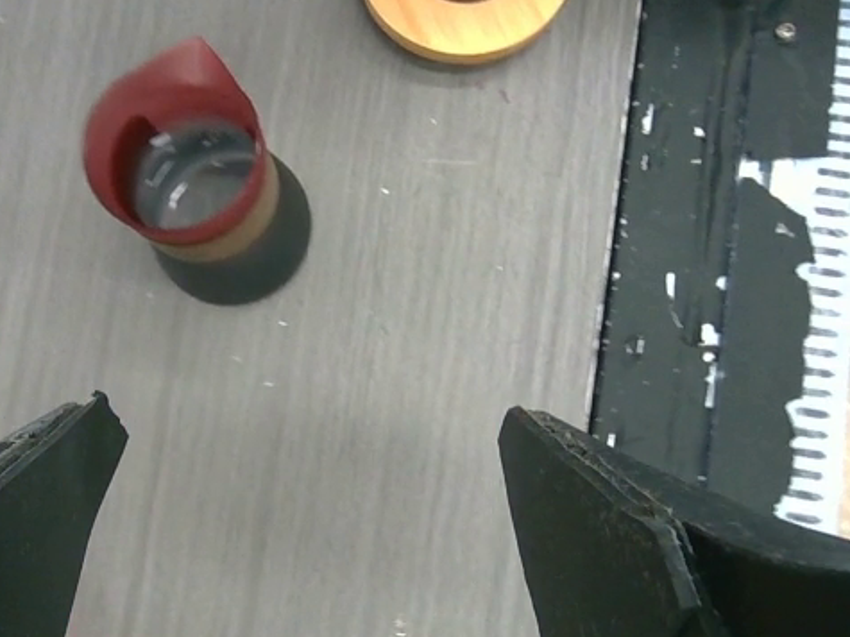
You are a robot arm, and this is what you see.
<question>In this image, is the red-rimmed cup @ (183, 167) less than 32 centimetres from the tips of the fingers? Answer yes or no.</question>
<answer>Yes.</answer>
